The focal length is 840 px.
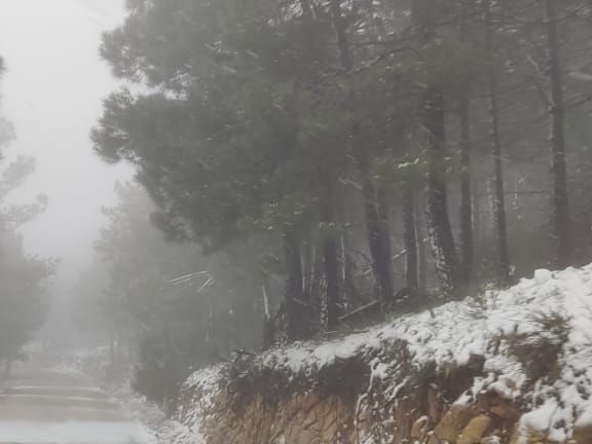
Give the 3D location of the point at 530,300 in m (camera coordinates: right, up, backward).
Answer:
(2.11, -0.73, -7.97)

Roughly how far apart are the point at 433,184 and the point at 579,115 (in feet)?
24.3

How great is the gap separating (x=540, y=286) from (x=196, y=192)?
334 inches

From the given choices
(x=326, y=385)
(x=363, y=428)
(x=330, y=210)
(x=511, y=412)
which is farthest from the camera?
(x=330, y=210)

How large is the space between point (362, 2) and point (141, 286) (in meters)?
19.5

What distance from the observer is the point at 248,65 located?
14.4m

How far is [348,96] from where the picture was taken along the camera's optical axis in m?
13.3

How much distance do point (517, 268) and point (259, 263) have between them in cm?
510

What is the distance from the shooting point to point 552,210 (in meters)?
17.1

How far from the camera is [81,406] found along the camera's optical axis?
30061 millimetres

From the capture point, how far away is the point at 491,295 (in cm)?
929

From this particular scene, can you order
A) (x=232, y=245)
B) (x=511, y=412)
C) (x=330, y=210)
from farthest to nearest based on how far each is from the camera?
(x=232, y=245), (x=330, y=210), (x=511, y=412)

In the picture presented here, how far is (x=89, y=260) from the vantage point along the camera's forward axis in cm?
6928

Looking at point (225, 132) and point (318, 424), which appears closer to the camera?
point (318, 424)

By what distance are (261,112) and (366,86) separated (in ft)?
5.79

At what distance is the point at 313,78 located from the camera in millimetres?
14269

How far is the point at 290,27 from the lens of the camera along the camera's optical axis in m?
14.7

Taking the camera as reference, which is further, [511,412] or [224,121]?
[224,121]

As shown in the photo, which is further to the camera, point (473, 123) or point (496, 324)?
point (473, 123)

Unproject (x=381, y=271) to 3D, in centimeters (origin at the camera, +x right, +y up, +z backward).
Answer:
(145, -89, -1497)

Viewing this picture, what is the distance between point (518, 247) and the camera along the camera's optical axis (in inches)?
756

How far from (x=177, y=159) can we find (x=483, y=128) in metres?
6.49

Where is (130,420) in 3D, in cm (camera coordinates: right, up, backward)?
(-534, -637, -2611)
